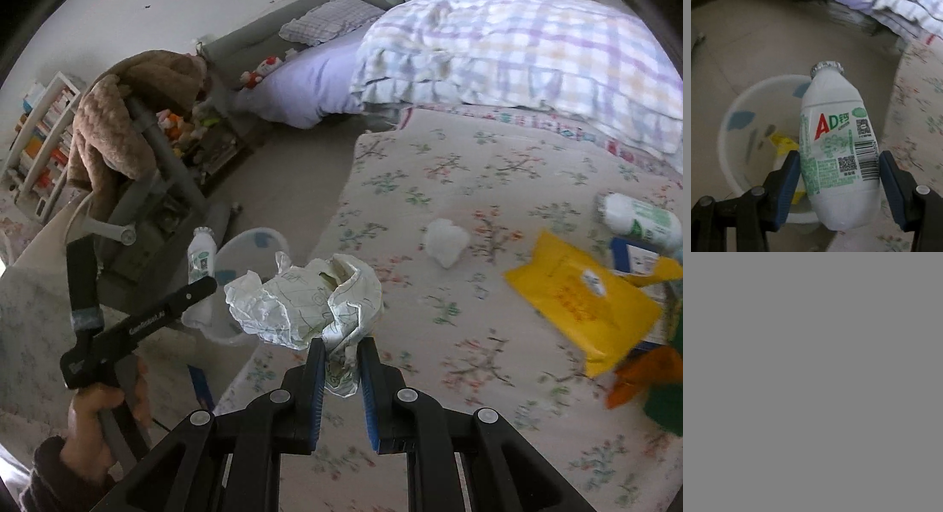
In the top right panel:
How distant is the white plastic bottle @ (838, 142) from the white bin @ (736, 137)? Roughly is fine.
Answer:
173 mm
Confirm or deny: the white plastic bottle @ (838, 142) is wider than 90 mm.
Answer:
no
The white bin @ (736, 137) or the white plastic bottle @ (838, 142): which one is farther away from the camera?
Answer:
the white bin
